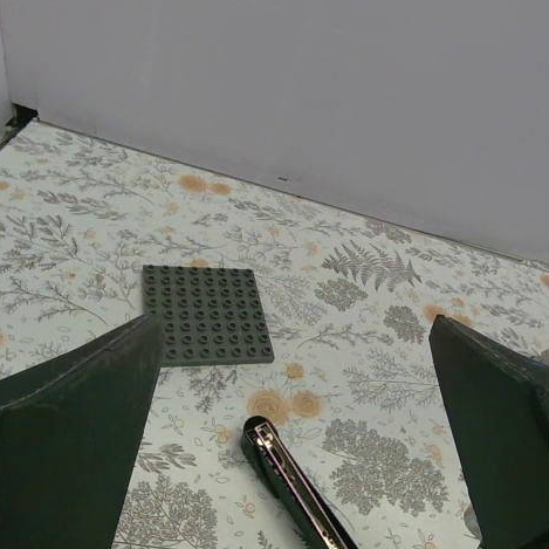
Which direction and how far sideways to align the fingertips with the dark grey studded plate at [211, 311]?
9.6 centimeters to the left
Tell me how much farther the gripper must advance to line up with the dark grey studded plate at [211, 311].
Approximately 19.7 centimeters
